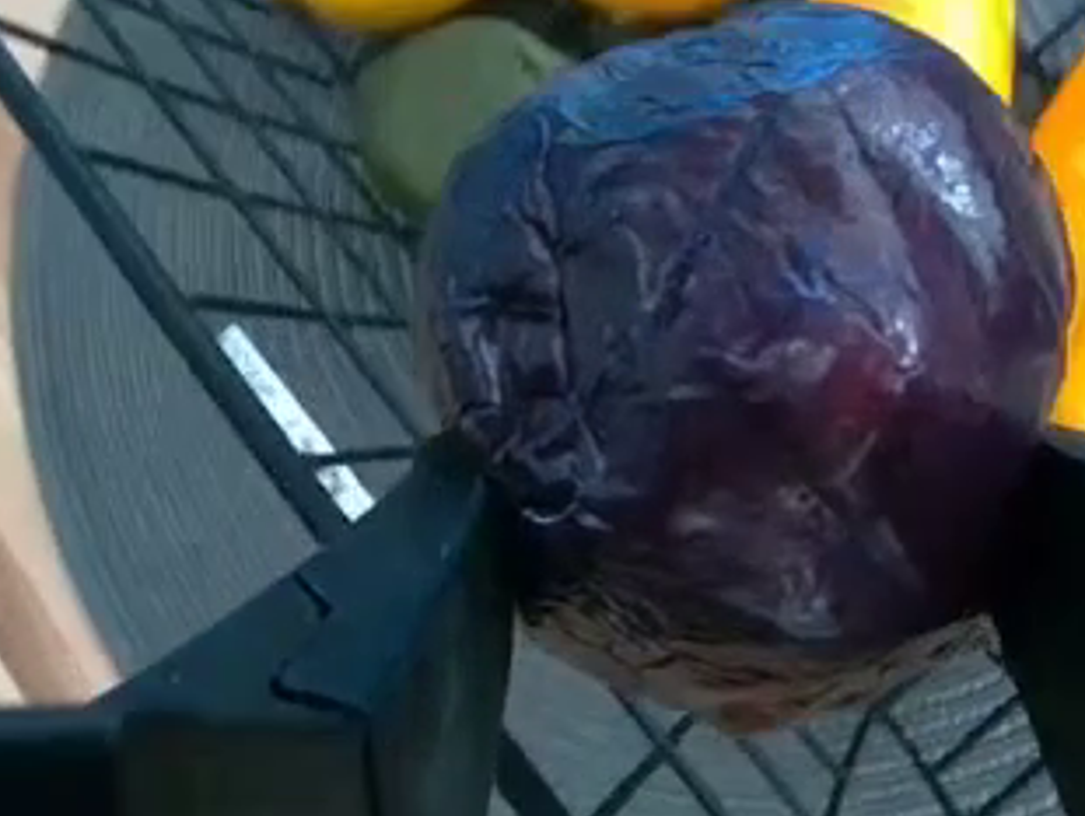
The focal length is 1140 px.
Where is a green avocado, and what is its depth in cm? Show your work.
Pixel: (463, 68)
Edge pixels: (368, 171), (506, 22)
Span in the image = sqrt((506 - 368)^2 + (171 - 22)^2) = 203 px
True span: about 4.4 cm
Depth = focal length * true span / span in the image = 1140 * 4.4 / 203 = 24.7 cm
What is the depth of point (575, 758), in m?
0.256
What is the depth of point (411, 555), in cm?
7.6
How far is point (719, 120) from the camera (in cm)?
8.7
